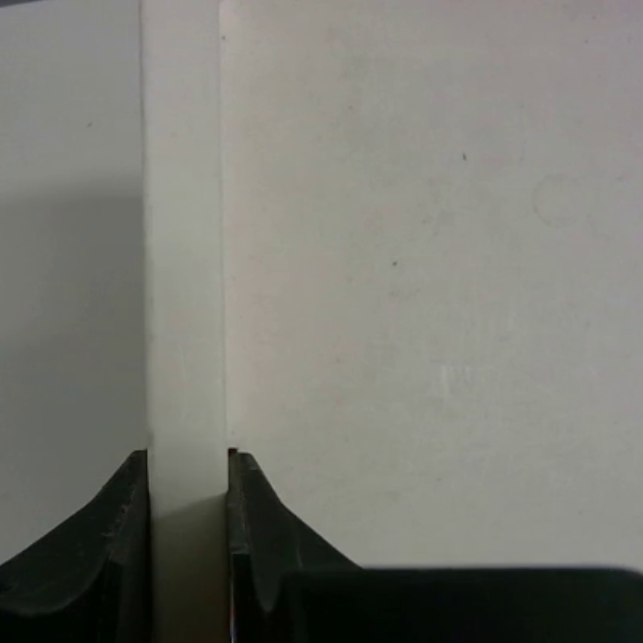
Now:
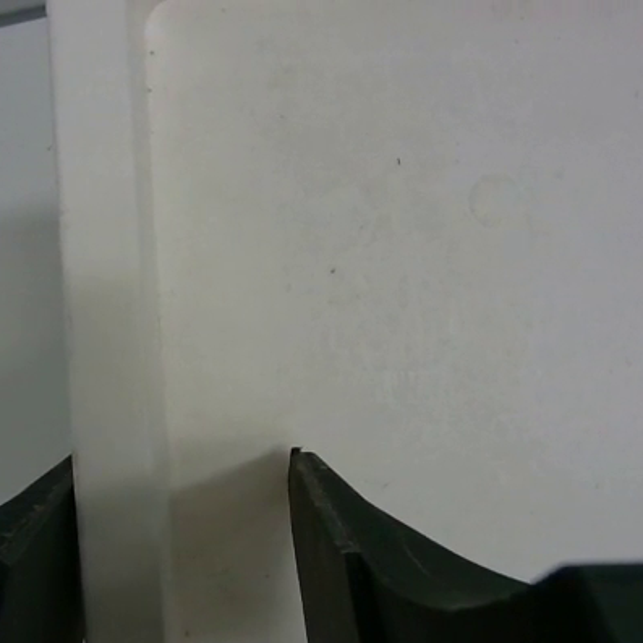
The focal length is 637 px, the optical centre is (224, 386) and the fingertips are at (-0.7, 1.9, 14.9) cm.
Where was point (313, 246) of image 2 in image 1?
[376, 238]
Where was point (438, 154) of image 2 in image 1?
[503, 151]
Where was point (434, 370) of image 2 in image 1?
[491, 366]
